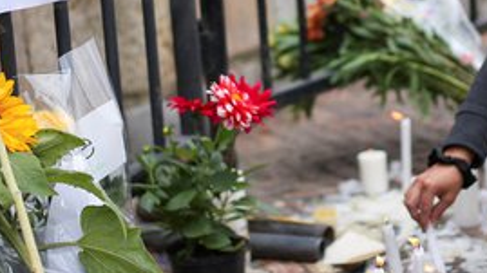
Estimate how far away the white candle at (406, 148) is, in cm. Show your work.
Opposite edges: (406, 116), (405, 189)
Real span ≈ 20.0 cm
Apparent span = √((406 − 405)² + (189 − 116)²) = 73 px
Focal length ≈ 1080 px
Distance = focal length × real span / apparent span = 1080 × 20.0 / 73 = 295.9 cm
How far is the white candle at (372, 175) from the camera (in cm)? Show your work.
Opposite edges: (371, 149), (376, 196)
Real span ≈ 14.4 cm
Apparent span = √((376 − 371)² + (196 − 149)²) = 47 px
Distance = focal length × real span / apparent span = 1080 × 14.4 / 47 = 330.9 cm
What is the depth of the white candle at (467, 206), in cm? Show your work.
Opposite edges: (472, 186), (472, 227)
Real span ≈ 11.3 cm
Apparent span = 227 − 186 = 41 px
Distance = focal length × real span / apparent span = 1080 × 11.3 / 41 = 297.7 cm
